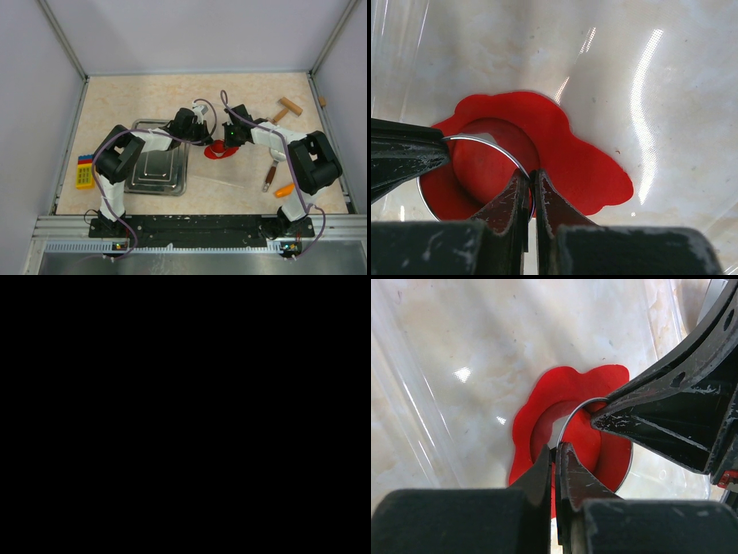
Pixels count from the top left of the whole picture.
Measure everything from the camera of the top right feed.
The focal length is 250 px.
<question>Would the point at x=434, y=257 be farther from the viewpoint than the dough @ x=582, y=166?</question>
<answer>no</answer>
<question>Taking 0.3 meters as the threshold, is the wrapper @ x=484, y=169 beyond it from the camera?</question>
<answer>no</answer>
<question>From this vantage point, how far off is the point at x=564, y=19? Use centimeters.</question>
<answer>around 12.7 centimeters</answer>
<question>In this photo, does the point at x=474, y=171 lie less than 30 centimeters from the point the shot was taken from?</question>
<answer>yes</answer>
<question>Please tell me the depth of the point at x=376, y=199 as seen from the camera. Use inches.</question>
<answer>around 4.7 inches</answer>
